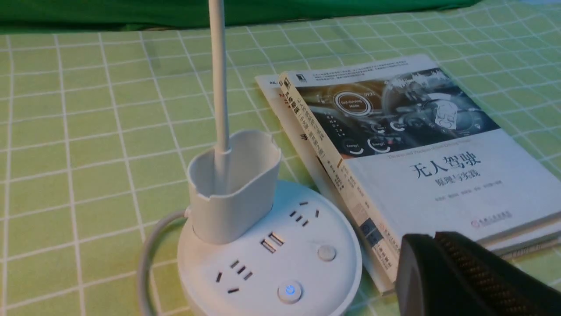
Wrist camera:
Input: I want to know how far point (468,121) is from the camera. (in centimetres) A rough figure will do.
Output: 41 centimetres.
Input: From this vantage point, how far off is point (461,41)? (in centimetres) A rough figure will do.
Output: 63 centimetres.
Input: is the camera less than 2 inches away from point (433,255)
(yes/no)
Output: No.
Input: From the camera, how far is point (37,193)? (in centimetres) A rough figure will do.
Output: 34 centimetres.
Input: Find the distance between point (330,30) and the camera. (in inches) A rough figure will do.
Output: 24 inches.
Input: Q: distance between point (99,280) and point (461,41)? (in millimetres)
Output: 601 millimetres.
